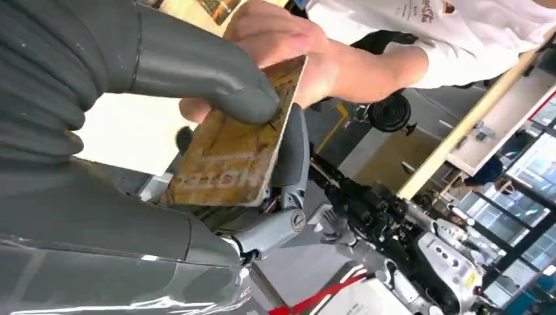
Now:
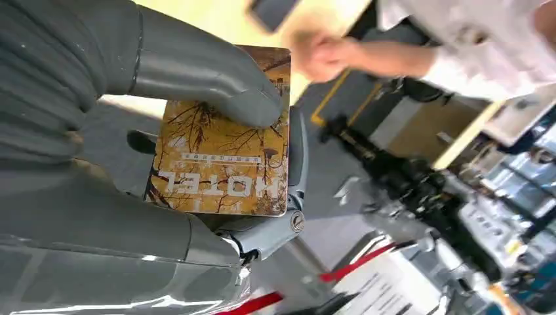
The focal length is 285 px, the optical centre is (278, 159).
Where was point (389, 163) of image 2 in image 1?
[351, 191]
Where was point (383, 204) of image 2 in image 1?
[343, 233]
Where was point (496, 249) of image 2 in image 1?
[452, 281]
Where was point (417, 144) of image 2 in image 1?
[385, 172]
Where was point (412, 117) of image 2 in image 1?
[379, 148]
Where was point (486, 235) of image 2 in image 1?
[443, 266]
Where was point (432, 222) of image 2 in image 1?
[391, 252]
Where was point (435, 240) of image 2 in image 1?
[393, 271]
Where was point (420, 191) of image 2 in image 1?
[380, 220]
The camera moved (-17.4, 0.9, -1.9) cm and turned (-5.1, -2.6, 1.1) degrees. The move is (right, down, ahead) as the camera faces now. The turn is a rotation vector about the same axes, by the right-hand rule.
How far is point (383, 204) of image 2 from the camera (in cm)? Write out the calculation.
Same point in image 1: (343, 233)
Lens distortion: small
Corrected for the turn = (343, 233) rotated by (5.1, 2.6, -1.1) degrees = (357, 206)
Disparity in x = 357 - 383 = -26 px
Pixels from centre = 357 - 278 = 79 px
Depth = (focal length * move right - pixels from centre * move ahead) / disparity = (285 * (-17.4) - 79 * (-1.9)) / (-26) = (-4959 - (-150.1)) / (-26) = -4808.9 / (-26) = 185.0 cm
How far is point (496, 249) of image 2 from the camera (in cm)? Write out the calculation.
Same point in image 1: (452, 281)
Lens distortion: small
Corrected for the turn = (452, 281) rotated by (5.1, 2.6, -1.1) degrees = (466, 252)
Disparity in x = 466 - 496 = -30 px
Pixels from centre = 466 - 278 = 188 px
Depth = (focal length * move right - pixels from centre * move ahead) / disparity = (285 * (-17.4) - 188 * (-1.9)) / (-30) = (-4959 - (-357.2)) / (-30) = -4601.8 / (-30) = 153.4 cm
